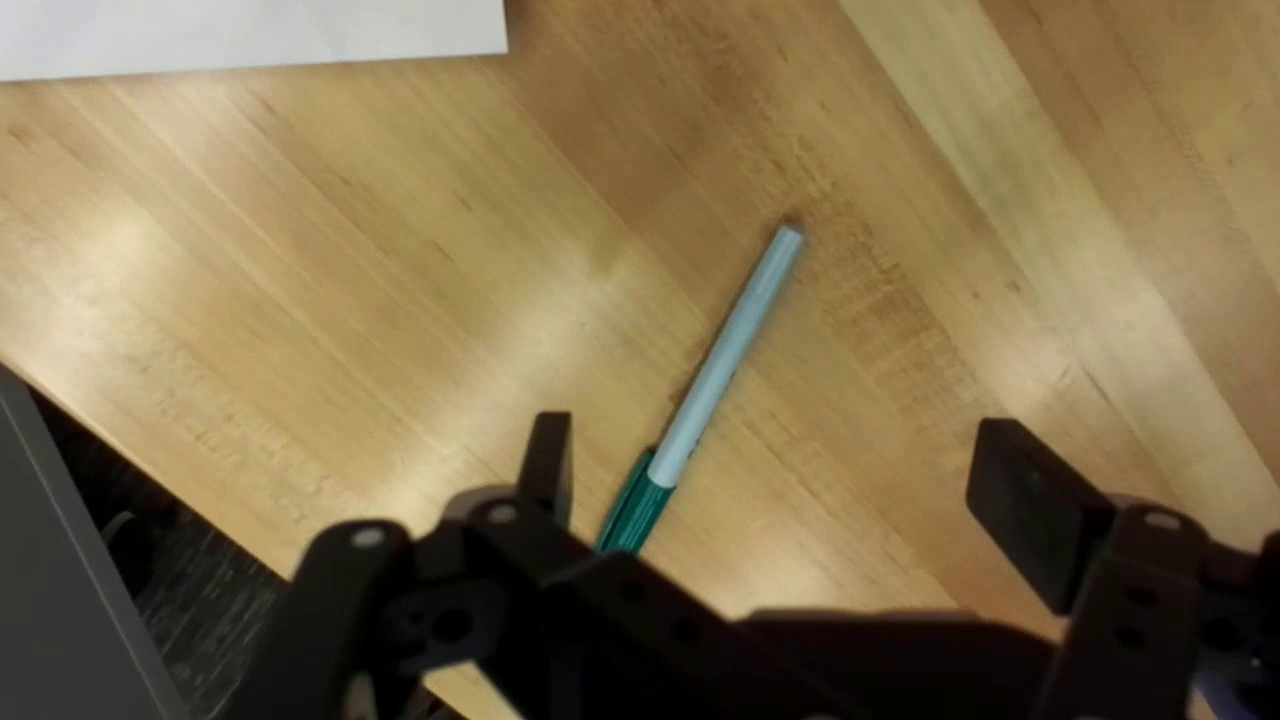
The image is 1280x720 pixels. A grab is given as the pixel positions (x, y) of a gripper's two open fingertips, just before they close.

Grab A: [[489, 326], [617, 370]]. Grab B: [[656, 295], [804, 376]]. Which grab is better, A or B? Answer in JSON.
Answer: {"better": "B", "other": "misses"}

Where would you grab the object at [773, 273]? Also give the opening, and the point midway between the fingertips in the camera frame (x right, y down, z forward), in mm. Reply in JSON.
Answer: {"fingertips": [[656, 370], [748, 412]], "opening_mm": 32, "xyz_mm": [19, 9, 224]}

